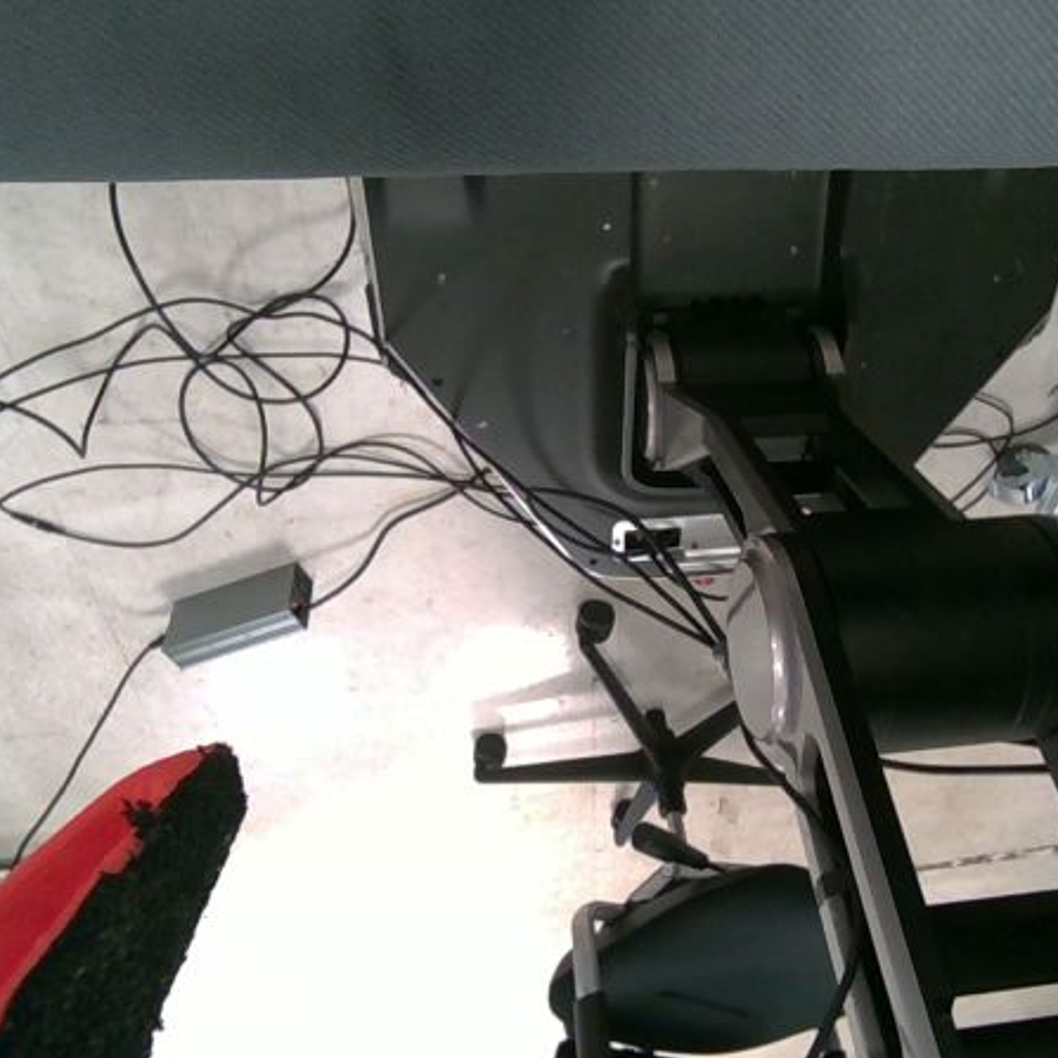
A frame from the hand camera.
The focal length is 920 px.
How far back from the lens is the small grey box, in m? 1.31 meters
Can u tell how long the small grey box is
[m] 0.22 meters
